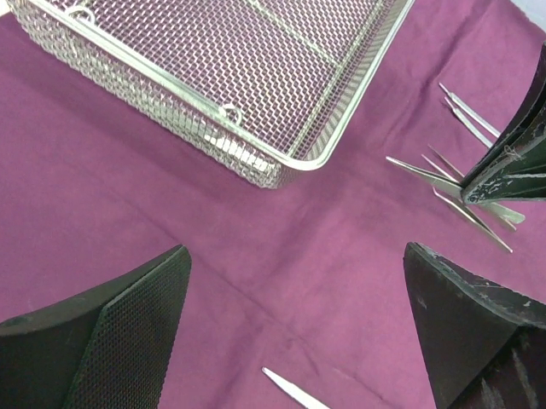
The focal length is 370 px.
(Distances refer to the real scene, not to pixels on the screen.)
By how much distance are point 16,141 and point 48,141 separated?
1.9 centimetres

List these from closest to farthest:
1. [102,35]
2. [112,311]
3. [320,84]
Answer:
[112,311] → [102,35] → [320,84]

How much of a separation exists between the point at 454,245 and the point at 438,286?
279mm

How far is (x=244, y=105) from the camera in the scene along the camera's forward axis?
328 millimetres

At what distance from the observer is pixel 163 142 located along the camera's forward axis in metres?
0.297

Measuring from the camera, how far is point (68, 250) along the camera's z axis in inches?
9.98

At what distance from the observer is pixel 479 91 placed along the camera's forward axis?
442mm

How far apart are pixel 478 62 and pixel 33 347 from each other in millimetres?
542

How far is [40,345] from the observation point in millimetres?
65

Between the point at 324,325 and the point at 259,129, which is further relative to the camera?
the point at 259,129

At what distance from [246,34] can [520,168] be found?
0.266m

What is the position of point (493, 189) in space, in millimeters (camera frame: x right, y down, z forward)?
(168, -11, 268)

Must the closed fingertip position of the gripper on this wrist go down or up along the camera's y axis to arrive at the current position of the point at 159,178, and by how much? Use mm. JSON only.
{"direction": "up", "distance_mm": 39}

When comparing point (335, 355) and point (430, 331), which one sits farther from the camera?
point (335, 355)

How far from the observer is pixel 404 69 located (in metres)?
0.412

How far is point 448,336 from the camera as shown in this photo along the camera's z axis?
0.101 metres

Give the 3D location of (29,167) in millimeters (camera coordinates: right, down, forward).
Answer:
(-167, -26, 262)

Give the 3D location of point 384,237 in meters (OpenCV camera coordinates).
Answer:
(0.103, 0.030, 0.333)

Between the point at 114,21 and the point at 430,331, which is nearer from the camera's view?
the point at 430,331

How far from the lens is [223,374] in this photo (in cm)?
25.8

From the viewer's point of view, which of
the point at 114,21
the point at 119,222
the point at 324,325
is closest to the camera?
the point at 119,222

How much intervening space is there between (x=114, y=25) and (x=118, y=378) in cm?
31.1

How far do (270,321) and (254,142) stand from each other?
0.134 meters

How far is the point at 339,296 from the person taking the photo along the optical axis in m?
0.301

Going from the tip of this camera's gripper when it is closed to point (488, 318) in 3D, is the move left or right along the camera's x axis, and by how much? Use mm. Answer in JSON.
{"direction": "right", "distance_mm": 39}

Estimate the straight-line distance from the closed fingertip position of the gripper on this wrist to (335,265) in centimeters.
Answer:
16.9

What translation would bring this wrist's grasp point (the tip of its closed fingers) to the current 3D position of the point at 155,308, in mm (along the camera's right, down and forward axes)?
(-45, 12, -35)
